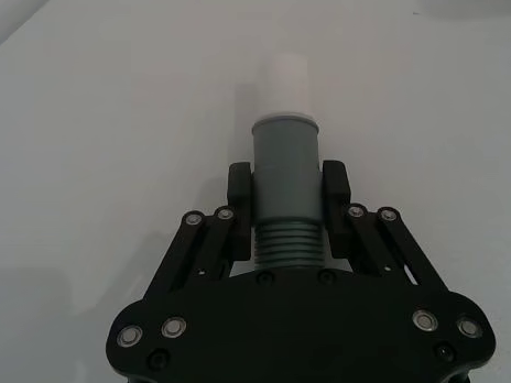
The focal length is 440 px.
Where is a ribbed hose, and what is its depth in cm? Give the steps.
Pixel: (285, 243)
Edge pixels: (256, 244), (323, 244)
Size in pixels = 323 - 256 = 67 px
True size ≈ 2.4 cm
Distance from the camera = focal length × true size / size in pixels = 440 × 2.4 / 67 = 15.8 cm
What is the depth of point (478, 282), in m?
0.157
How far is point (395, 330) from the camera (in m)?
0.102
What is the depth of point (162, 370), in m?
0.096
